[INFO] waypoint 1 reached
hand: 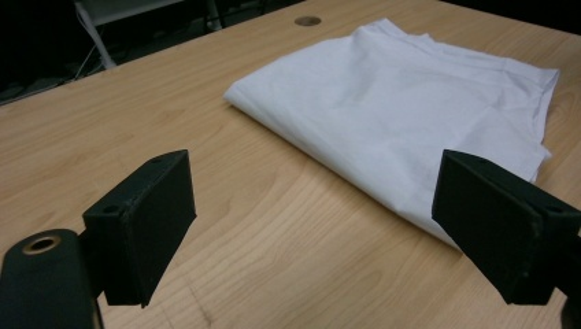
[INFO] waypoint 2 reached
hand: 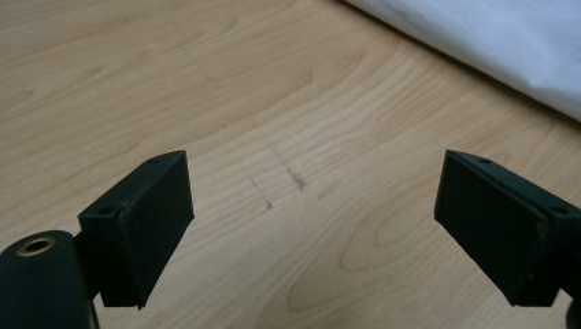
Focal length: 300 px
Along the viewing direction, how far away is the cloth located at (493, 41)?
8.0in
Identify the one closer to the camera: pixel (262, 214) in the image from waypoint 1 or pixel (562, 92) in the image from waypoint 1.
pixel (262, 214) in the image from waypoint 1
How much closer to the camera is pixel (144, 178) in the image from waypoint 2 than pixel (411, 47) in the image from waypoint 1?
13.5in
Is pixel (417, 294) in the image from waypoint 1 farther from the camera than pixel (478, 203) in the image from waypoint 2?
yes
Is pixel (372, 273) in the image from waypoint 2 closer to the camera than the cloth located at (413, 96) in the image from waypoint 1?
yes
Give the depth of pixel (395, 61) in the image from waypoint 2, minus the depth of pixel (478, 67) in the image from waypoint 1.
-5.6in
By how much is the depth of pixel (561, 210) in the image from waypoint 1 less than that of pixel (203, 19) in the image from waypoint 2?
8.2in
